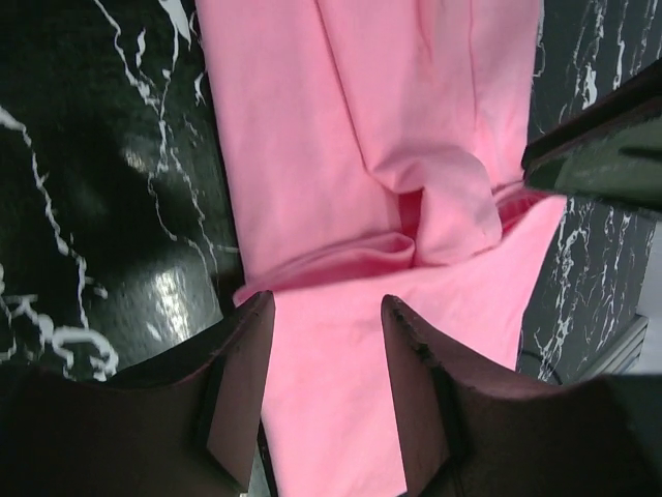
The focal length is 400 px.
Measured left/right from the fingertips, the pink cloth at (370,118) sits 0.8 inches right.
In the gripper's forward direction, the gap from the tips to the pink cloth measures 3.9 inches.
